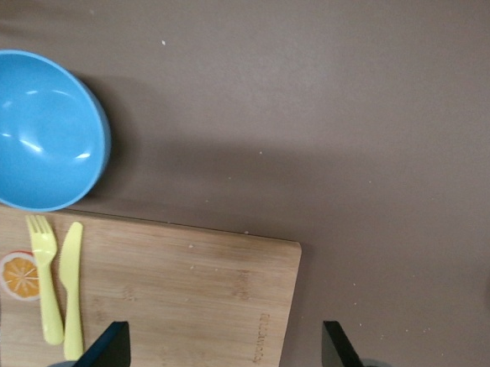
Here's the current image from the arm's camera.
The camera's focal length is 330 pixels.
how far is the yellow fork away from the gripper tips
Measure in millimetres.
270
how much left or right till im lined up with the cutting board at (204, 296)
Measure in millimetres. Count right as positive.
-37
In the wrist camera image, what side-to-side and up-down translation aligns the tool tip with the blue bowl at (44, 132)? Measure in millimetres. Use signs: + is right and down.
-189, -120
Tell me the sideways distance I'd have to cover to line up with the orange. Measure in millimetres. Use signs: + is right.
-238
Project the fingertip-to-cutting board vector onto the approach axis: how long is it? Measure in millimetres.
189
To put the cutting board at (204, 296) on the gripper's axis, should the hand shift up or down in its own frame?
down
